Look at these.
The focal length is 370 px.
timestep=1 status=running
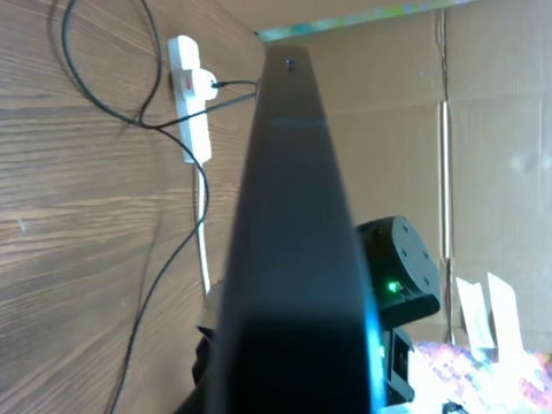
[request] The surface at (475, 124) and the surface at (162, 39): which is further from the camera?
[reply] the surface at (475, 124)
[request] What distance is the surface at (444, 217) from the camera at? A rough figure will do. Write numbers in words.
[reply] ninety-four centimetres
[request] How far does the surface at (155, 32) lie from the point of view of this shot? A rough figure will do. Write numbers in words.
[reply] fifty-seven centimetres
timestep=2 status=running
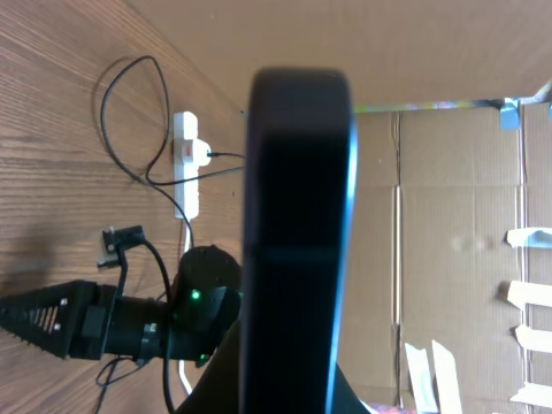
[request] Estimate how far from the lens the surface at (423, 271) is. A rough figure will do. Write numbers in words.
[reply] one hundred four centimetres
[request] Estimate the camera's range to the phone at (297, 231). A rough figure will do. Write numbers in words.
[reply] five centimetres
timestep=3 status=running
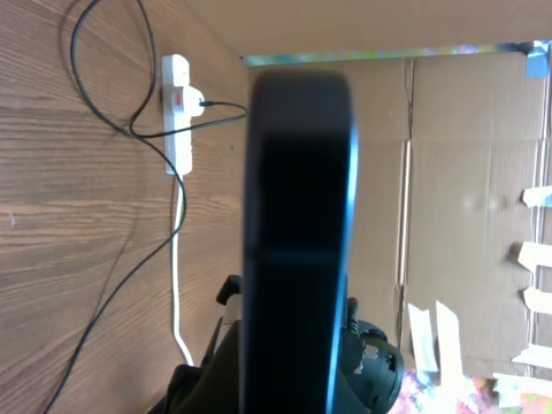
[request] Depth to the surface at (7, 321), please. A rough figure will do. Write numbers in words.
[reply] thirty-seven centimetres
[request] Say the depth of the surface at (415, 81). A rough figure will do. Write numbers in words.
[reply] ninety-eight centimetres
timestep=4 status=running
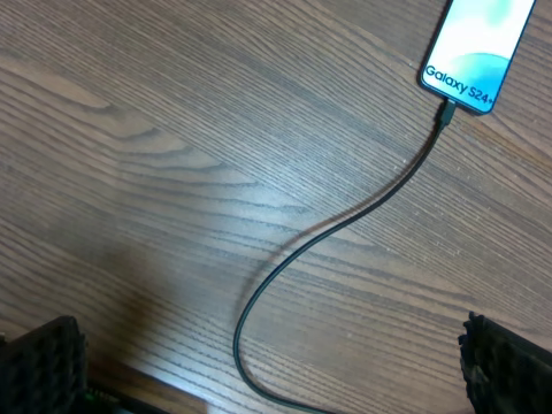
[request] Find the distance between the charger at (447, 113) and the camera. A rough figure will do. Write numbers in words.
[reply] thirty-four centimetres
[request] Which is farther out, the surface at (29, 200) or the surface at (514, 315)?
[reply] the surface at (514, 315)
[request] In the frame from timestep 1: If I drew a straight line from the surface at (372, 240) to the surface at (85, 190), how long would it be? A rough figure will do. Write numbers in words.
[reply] thirty-five centimetres
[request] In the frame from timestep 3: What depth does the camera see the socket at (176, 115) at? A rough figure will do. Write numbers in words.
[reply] sixty-four centimetres
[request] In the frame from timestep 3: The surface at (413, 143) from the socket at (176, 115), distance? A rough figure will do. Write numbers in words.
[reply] sixty-four centimetres
